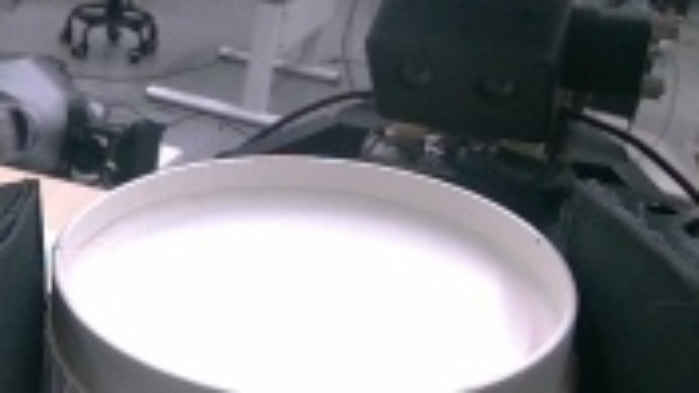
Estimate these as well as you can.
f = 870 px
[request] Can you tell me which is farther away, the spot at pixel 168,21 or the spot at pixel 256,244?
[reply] Looks like the spot at pixel 168,21.
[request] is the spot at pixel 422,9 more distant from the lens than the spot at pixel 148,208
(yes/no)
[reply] Yes
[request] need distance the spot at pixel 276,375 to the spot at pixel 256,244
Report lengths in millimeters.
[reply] Just about 27 millimetres.
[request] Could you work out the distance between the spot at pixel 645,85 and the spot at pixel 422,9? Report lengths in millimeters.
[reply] Close to 51 millimetres.
